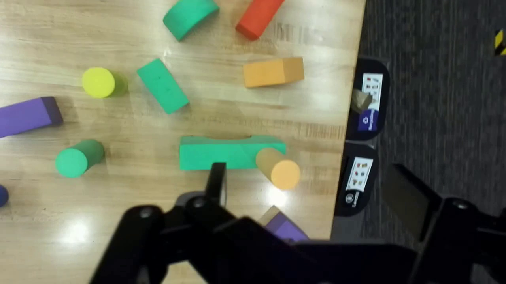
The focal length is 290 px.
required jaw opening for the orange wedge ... 3.8 cm
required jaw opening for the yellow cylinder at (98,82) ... 3.5 cm
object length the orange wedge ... 9.8 cm
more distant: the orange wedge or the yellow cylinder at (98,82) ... the orange wedge
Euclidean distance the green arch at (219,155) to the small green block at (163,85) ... 12.7 cm
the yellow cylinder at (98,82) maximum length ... 6.2 cm
